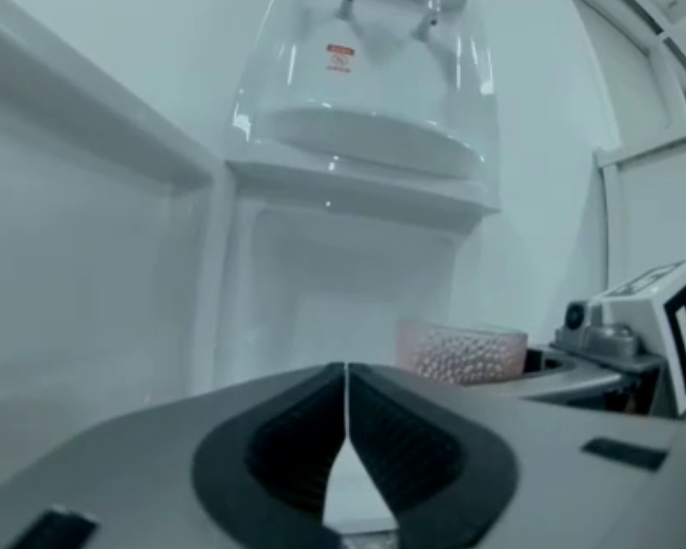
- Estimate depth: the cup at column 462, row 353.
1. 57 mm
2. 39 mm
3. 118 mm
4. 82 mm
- 3. 118 mm
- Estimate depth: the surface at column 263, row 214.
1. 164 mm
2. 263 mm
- 2. 263 mm
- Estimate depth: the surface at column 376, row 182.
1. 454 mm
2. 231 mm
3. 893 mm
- 2. 231 mm
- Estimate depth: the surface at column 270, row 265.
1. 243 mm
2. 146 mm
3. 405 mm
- 3. 405 mm
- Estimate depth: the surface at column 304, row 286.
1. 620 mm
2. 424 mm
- 2. 424 mm
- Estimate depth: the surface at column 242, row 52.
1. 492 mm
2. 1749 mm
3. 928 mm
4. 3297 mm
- 1. 492 mm
